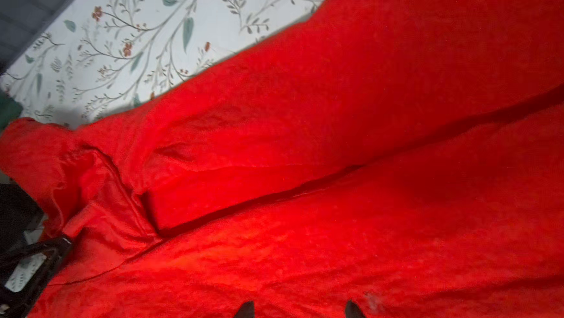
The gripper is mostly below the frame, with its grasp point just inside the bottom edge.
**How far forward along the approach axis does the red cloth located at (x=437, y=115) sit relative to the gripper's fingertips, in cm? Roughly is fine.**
8 cm

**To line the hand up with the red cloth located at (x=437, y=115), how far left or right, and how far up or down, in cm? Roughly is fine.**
9 cm to the right, 7 cm up

